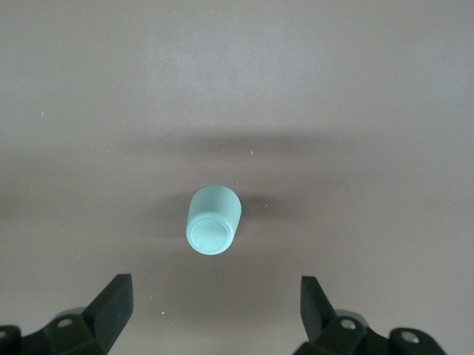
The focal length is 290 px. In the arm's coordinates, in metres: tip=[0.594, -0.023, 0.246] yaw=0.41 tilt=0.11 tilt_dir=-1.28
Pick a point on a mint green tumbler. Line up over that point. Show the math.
Mint green tumbler: pixel (215, 206)
Spot straight below the gripper: (231, 181)
Gap right in the picture ≈ -0.019 m
Gap up in the picture ≈ -0.018 m
Picture right, in the arm's axes = (cos(yaw), sin(yaw)) = (cos(0.41), sin(0.41)) = (0.917, 0.399)
Picture up, in the arm's axes = (-sin(yaw), cos(yaw)) = (-0.399, 0.917)
Move = gap right × picture right + gap up × picture up = -0.019 × (0.917, 0.399) + (-0.018) × (-0.399, 0.917) = (-0.010, -0.024) m
Goal = tip + move = (0.594, -0.023) + (-0.010, -0.024) = (0.584, -0.047) m
Length of the move = √((-0.010)² + (-0.024)²) = 0.026 m
Lined up before moving (within 0.02 m)? 0.026 ≥ 0.02, so no
